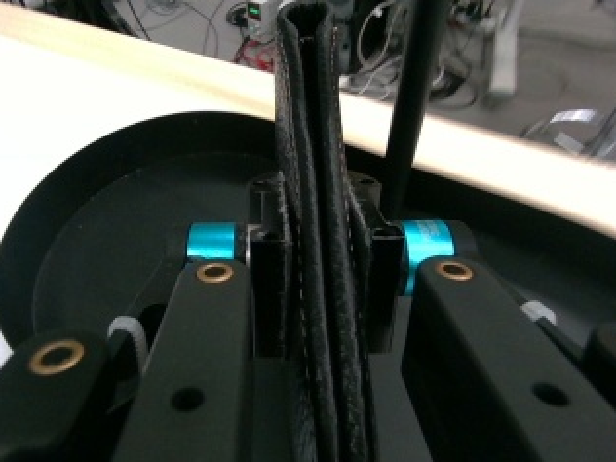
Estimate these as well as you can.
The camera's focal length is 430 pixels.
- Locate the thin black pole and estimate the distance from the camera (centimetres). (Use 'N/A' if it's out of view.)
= (410, 94), 15.7 cm
